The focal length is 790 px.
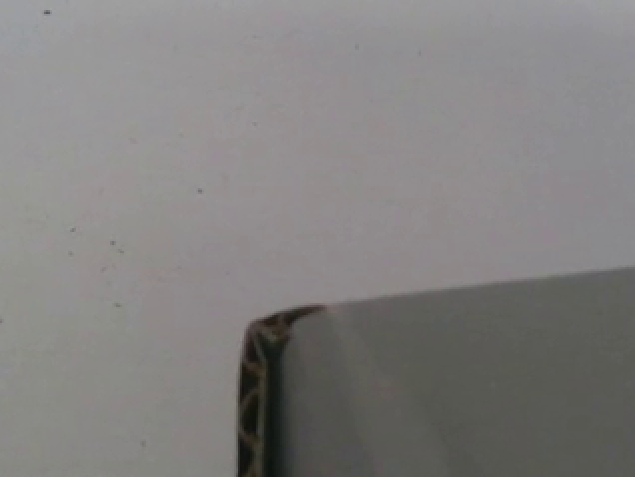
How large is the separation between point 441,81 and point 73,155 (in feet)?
0.375

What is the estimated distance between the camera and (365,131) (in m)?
0.233

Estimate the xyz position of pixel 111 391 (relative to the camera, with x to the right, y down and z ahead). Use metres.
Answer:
(-0.048, 0.036, 0.179)

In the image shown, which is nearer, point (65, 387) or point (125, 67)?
point (65, 387)

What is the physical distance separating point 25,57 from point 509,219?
14.3 centimetres

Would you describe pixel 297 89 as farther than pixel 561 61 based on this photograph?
No

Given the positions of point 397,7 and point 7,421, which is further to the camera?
point 397,7

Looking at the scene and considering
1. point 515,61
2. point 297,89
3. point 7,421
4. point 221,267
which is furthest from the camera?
point 515,61

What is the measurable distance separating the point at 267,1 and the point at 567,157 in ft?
0.339

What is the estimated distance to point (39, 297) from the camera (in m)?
0.184

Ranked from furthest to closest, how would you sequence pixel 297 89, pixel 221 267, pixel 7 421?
pixel 297 89, pixel 221 267, pixel 7 421

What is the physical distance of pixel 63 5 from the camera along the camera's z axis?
0.731ft

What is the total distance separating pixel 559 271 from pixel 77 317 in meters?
0.136

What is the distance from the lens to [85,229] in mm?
196

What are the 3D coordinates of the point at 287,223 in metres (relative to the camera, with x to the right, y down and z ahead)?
(-0.008, -0.004, 0.213)

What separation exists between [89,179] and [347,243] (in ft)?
0.230

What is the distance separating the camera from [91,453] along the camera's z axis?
17.2cm

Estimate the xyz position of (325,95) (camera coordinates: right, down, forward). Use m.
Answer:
(0.002, -0.041, 0.235)

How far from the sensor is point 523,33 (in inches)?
10.59

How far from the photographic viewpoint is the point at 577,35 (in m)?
0.276

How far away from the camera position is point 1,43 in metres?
0.212

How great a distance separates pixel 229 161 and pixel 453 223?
0.066 meters

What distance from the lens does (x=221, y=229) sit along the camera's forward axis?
0.206 meters
